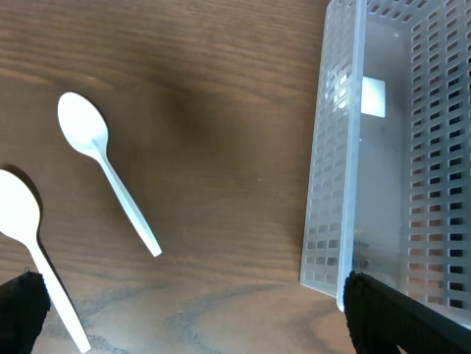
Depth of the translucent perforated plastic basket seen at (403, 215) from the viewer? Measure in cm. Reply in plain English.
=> The estimated depth of the translucent perforated plastic basket seen at (403, 215) from the camera is 32.6 centimetres.
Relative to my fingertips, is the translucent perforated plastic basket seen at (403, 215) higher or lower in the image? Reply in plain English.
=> In the image, the translucent perforated plastic basket seen at (403, 215) appears higher than the fingertips.
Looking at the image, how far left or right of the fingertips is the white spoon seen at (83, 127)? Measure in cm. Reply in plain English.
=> The arm's lateral step to align the jaws with the white spoon seen at (83, 127) is 10.1 centimetres left.
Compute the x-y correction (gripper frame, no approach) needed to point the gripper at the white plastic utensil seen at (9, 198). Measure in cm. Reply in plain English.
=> To center the white plastic utensil seen at (9, 198) on the tool axis, the gripper moves 16.0 centimetres left and 6.6 centimetres down.
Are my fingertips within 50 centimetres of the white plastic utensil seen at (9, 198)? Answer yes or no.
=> Yes.
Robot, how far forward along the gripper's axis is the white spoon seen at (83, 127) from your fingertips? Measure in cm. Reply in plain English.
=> Along the tool axis, the white spoon seen at (83, 127) sits beyond the tool tip by 21.8 centimetres.
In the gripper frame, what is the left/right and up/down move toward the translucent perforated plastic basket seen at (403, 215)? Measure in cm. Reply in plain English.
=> To center the translucent perforated plastic basket seen at (403, 215) on the tool axis, the gripper moves 21.8 centimetres right and 10.6 centimetres down.
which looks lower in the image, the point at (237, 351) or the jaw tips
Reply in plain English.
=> In the image, the point at (237, 351) appears lower than the jaw tips.
